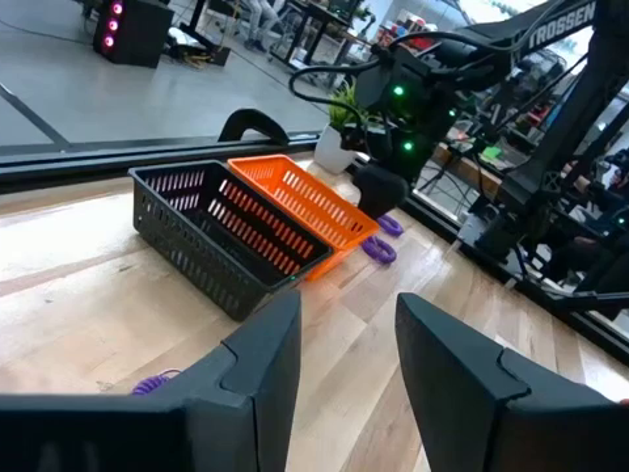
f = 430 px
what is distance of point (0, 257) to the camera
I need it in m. 0.280 meters.
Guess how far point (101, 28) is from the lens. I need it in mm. 2953 millimeters.
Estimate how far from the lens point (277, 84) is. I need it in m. 4.639 meters.
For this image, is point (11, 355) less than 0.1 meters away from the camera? No.
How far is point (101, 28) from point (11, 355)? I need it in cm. 337.8 centimeters.
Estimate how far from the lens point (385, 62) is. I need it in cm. 45.6 centimeters.
